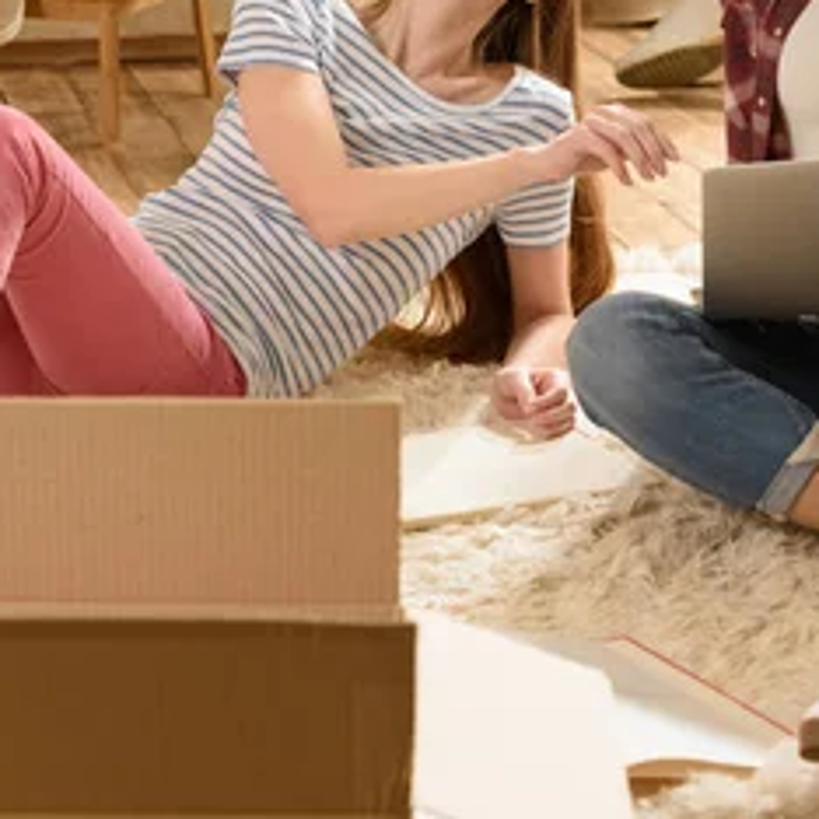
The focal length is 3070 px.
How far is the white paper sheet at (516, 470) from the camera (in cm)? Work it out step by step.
Edges: (400, 503), (631, 459)
True size ≈ 20.9 cm
Size in the image = √((631 - 400)² + (503 - 459)²) = 235 px
Depth = focal length · true size / size in the image = 3070 · 20.9 / 235 = 273.0 cm
